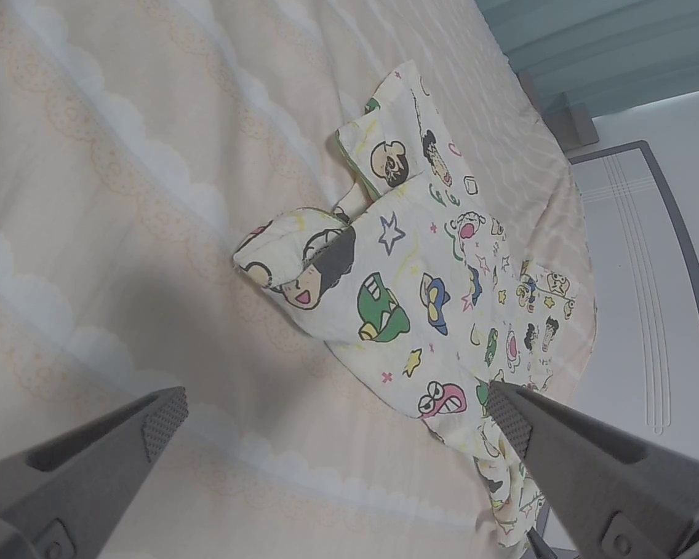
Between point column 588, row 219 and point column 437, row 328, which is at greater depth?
point column 588, row 219

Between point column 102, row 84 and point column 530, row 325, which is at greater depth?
point column 530, row 325

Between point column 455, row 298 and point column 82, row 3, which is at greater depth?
point column 455, row 298

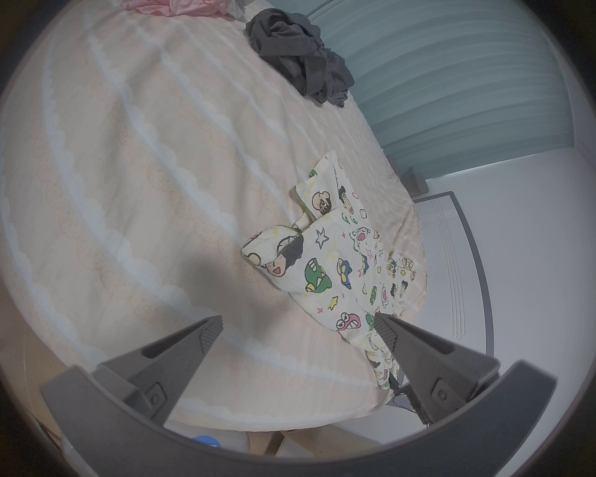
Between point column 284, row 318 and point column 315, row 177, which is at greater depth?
point column 315, row 177

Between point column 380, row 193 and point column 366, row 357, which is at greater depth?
point column 380, row 193

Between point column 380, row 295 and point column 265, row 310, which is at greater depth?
point column 380, row 295

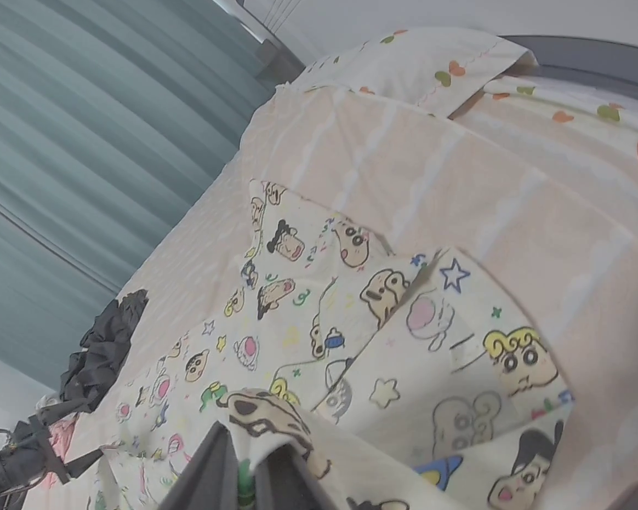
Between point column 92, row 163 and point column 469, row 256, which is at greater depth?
point column 92, row 163

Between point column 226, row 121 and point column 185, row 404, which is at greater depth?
point column 226, row 121

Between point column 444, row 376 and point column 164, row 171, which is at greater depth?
point column 164, row 171

